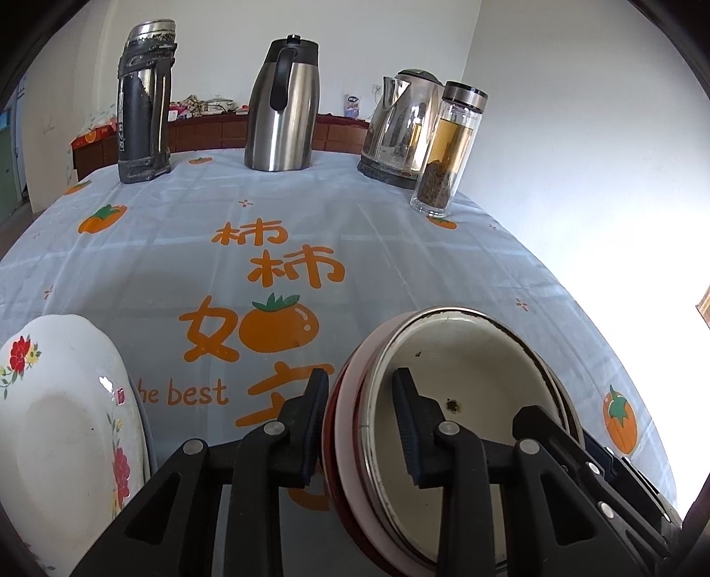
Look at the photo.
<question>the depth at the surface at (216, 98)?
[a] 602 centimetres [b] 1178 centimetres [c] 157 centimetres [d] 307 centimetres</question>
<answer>c</answer>
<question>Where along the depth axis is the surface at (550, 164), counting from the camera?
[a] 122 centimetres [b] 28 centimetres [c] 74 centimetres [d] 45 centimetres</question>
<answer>a</answer>
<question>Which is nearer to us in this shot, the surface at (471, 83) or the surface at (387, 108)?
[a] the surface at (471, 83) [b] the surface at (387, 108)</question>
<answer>b</answer>
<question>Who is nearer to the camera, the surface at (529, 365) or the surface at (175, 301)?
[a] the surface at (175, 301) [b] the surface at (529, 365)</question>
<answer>b</answer>
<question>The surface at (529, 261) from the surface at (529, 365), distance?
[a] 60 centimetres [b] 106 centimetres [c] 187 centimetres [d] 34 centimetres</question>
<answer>d</answer>
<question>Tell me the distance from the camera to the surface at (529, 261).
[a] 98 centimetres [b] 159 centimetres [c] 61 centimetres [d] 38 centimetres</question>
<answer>d</answer>
